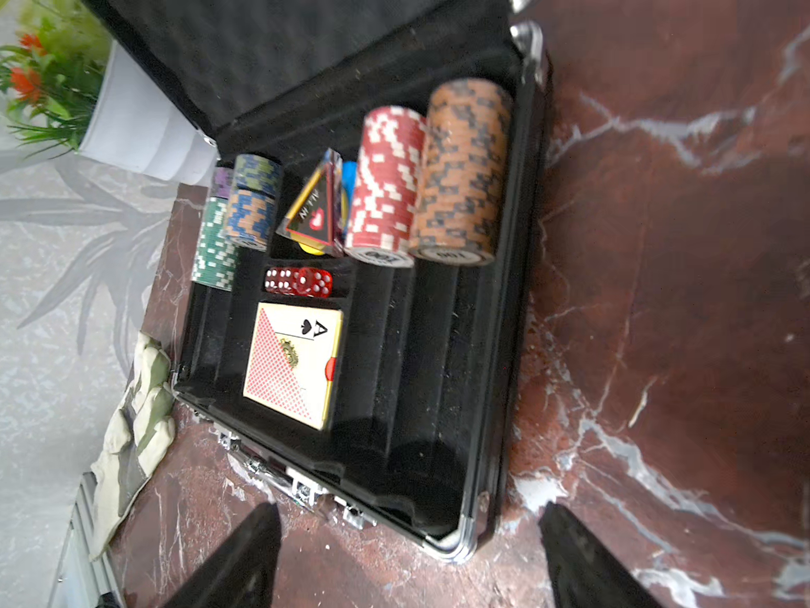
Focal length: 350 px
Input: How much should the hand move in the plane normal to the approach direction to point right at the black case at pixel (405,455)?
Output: Move the gripper 0.002 metres left and 0.049 metres down.
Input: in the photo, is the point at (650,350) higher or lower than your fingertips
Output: In the photo, the point at (650,350) appears higher than the fingertips.
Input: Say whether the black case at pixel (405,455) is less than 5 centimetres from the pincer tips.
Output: no
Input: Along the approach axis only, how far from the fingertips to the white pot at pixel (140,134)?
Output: Still 0.294 metres.
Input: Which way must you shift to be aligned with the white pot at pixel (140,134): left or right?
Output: Left, judging by the image.
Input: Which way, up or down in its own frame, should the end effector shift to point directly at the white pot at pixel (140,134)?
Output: In the tool frame, pointing straight at the white pot at pixel (140,134) requires the gripper to move up.
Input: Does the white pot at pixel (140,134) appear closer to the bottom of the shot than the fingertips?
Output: No.
